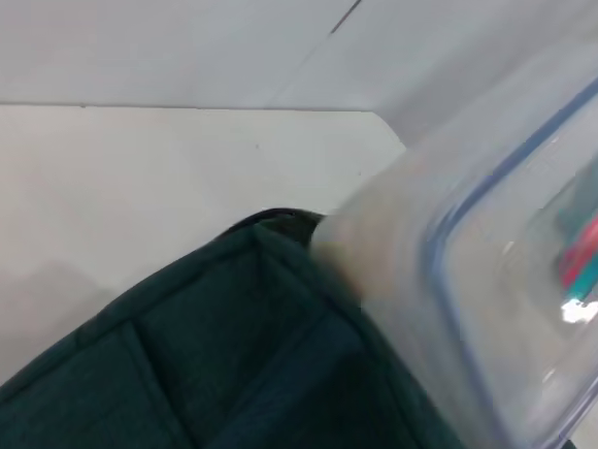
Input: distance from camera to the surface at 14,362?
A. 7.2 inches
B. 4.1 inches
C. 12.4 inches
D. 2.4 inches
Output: C. 12.4 inches
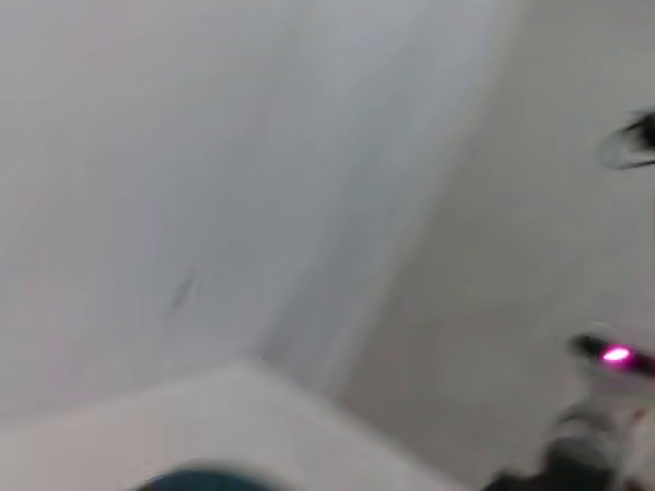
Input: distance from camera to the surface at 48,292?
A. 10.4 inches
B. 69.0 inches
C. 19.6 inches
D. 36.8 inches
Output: C. 19.6 inches
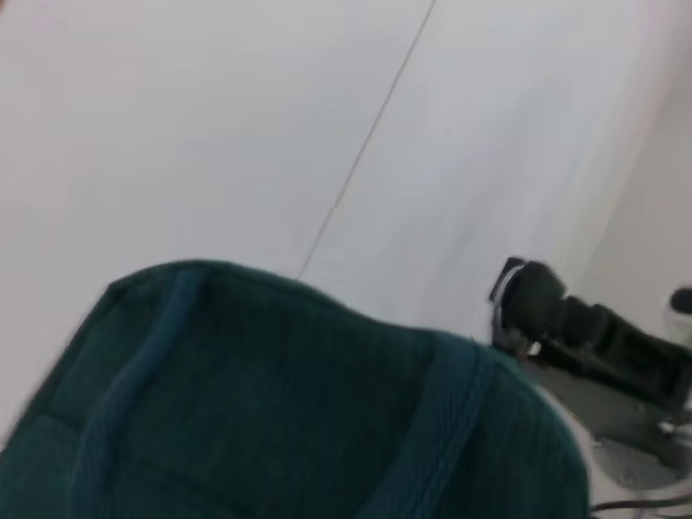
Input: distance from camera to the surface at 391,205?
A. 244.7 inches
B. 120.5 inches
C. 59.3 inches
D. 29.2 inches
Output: D. 29.2 inches
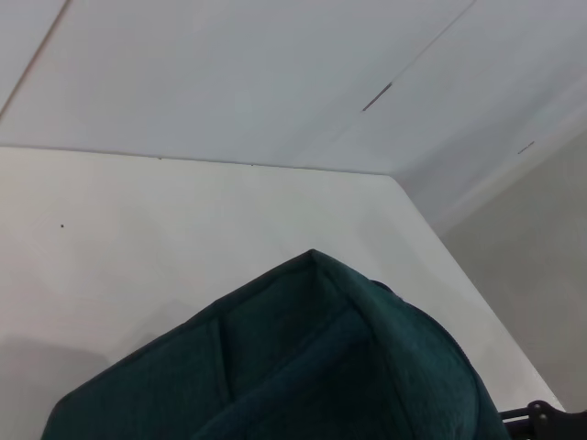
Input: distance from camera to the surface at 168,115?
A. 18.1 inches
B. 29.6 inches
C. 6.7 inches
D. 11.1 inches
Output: A. 18.1 inches
